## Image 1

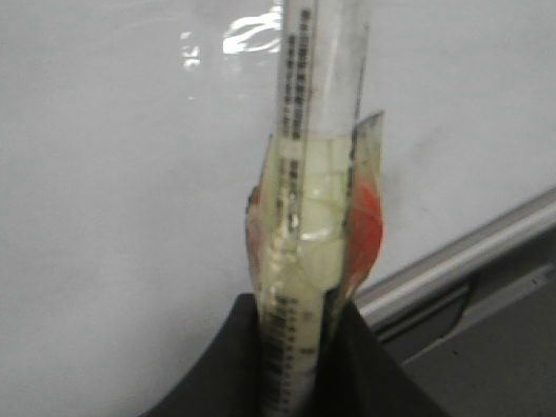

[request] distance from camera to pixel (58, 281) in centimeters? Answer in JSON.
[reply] {"answer_cm": 20.9}
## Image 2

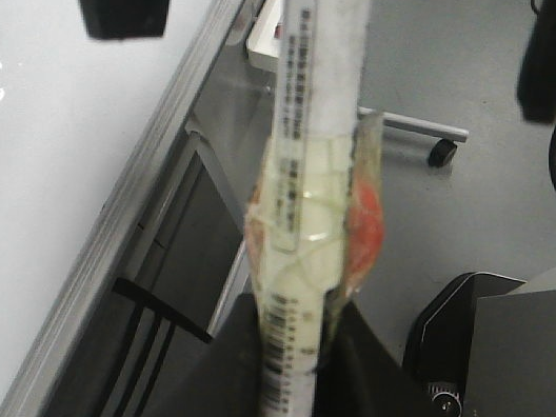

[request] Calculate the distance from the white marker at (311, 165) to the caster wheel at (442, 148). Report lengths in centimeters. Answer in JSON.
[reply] {"answer_cm": 113.9}
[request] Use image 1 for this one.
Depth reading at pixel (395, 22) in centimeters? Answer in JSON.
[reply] {"answer_cm": 20.4}
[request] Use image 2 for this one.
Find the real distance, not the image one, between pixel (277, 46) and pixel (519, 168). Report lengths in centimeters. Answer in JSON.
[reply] {"answer_cm": 84.8}
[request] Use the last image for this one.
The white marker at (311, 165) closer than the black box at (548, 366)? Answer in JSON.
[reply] {"answer": true}
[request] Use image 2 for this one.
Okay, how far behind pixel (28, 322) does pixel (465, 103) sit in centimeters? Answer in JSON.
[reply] {"answer_cm": 97.2}
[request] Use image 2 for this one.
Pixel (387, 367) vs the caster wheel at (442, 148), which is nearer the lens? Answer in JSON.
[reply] {"answer": "pixel (387, 367)"}
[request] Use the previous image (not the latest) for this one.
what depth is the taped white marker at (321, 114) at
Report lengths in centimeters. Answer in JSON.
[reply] {"answer_cm": 8.1}
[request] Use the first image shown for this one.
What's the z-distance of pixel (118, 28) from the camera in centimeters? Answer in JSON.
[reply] {"answer_cm": 18.3}
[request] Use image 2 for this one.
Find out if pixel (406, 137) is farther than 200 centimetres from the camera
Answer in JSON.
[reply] {"answer": false}
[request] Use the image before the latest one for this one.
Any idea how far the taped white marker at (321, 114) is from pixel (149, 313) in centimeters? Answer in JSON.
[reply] {"answer_cm": 16.5}
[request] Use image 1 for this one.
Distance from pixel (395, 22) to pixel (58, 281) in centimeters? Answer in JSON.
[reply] {"answer_cm": 16.8}
